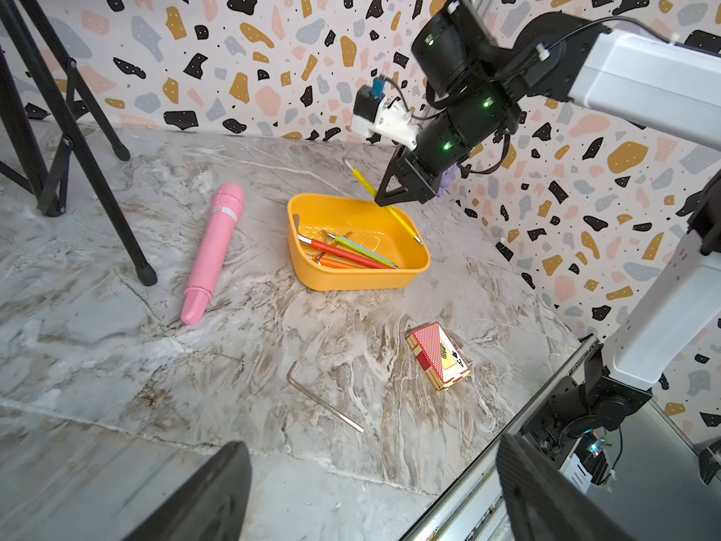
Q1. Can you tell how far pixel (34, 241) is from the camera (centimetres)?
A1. 37.1

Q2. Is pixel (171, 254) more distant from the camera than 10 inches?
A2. yep

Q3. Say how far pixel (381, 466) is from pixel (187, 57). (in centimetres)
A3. 66.5

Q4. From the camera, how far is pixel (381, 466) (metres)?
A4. 0.357

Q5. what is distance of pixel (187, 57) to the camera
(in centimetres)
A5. 53.6

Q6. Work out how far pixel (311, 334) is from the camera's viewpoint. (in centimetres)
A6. 43.1

